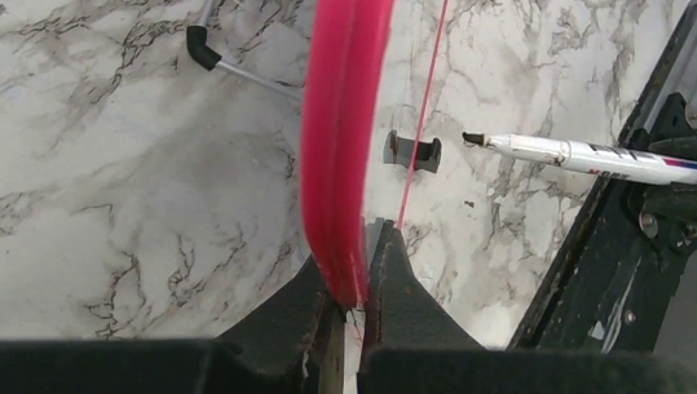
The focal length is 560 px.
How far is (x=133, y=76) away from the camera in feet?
0.95

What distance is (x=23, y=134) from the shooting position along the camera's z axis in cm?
26.0

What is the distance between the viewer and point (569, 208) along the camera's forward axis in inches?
18.46

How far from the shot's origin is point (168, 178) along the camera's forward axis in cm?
29.1

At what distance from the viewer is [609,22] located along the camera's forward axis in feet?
1.84

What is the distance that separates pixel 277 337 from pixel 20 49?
0.817 ft

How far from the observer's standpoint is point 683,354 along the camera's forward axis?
522 mm

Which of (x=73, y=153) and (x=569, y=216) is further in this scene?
(x=569, y=216)

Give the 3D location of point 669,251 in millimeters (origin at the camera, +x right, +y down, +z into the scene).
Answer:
(319, 54, 535)

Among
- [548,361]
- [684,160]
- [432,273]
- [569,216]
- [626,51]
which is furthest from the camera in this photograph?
[626,51]

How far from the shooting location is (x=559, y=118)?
48.4 cm

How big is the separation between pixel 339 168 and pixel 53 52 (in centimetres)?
25.7

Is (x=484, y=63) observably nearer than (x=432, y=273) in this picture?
No

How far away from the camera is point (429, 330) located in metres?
0.08

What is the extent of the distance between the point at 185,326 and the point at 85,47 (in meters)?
0.15

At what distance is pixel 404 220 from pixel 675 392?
339 mm

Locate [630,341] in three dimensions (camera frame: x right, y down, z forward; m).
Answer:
(0.247, 0.126, 0.477)

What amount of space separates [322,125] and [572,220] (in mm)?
450

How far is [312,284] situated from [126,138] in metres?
0.21

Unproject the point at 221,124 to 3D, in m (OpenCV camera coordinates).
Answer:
(-0.069, -0.040, 0.311)

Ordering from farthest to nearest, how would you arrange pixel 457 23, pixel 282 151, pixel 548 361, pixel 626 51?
pixel 626 51 > pixel 457 23 > pixel 282 151 > pixel 548 361

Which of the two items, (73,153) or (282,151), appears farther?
(282,151)

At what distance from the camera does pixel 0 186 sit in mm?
252
